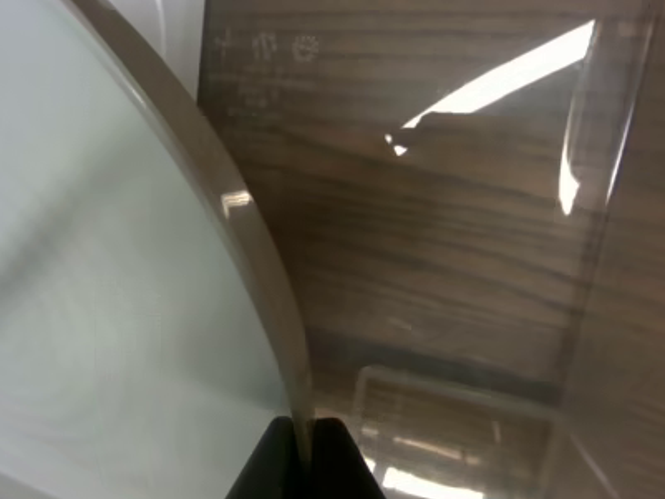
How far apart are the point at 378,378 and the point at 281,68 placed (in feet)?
0.394

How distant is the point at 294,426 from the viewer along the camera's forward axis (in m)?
0.087

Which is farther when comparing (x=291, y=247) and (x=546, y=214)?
(x=291, y=247)

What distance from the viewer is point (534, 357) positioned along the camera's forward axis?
190mm

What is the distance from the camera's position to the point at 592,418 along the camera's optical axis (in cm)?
18.9

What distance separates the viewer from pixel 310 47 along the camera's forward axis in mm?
190

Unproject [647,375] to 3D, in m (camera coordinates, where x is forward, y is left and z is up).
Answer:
(0.183, -0.104, -0.042)

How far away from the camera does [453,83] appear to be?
0.596ft

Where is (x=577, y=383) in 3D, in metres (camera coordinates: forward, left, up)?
(0.188, -0.084, -0.046)

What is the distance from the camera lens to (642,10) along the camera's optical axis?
167 millimetres

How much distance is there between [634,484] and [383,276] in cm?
11.1

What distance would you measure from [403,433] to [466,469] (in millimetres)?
26

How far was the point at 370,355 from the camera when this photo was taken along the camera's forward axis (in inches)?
8.00

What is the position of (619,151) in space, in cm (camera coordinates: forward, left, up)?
(17.4, -9.0, 3.1)

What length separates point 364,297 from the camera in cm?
20.0

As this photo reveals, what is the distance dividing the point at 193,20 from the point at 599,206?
6.16 inches

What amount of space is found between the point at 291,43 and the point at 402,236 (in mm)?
79

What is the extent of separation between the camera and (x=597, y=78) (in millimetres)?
172

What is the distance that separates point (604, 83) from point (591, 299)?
0.069 metres
